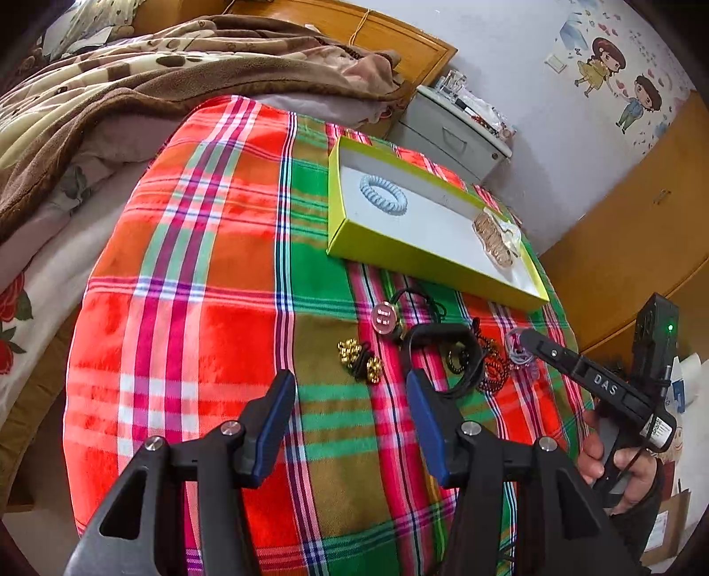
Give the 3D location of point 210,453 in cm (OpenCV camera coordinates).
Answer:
(-4.0, 4.3, 6.2)

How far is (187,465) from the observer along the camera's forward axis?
0.199 ft

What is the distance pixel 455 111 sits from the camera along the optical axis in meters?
0.70

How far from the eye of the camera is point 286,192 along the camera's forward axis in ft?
0.68

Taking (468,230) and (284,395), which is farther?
(468,230)

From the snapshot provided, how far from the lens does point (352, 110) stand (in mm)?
559

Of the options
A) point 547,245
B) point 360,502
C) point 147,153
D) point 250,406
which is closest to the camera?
point 250,406

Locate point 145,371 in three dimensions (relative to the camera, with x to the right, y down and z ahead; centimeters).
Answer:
(-9.8, 3.2, 10.1)

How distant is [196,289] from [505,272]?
1.119ft

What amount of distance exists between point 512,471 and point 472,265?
0.816 feet

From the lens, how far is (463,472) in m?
0.06

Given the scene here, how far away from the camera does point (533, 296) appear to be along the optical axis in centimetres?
25.3

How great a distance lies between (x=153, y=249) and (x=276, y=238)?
8.4 centimetres

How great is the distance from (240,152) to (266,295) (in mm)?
154

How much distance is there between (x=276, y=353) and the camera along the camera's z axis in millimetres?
139

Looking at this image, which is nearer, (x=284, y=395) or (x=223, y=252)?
(x=284, y=395)

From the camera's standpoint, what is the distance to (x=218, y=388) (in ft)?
0.38

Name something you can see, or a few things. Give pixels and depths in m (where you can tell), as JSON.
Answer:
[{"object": "black band", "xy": [443, 355]}, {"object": "yellow-green tray", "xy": [426, 259], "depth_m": 0.197}, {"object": "blue coil hair tie", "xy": [383, 194]}, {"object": "black cord", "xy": [384, 317]}, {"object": "gold-bead tie", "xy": [360, 360]}, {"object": "plaid cloth", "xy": [200, 266], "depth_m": 0.142}]
